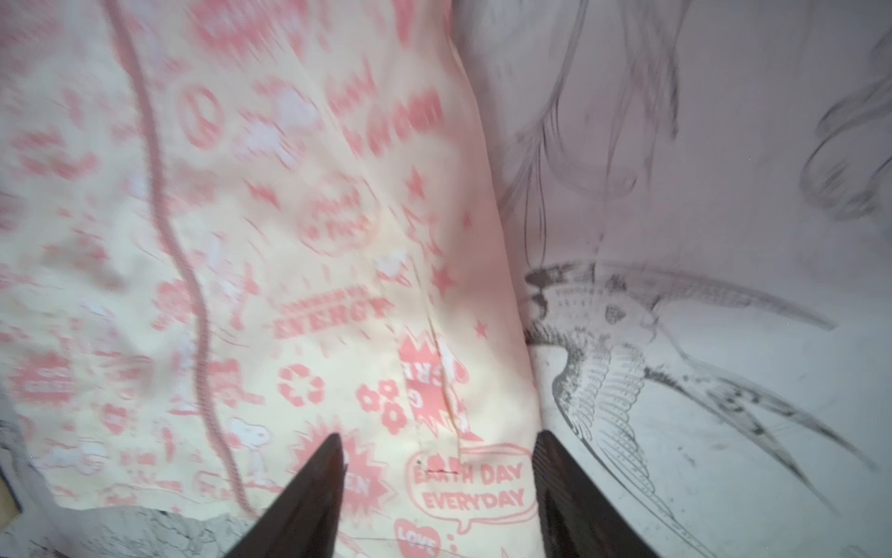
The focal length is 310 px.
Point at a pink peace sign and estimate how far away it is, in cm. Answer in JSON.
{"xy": [200, 111], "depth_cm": 17.7}
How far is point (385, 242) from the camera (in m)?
0.15
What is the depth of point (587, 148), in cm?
12.9
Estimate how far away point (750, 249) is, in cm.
11.9
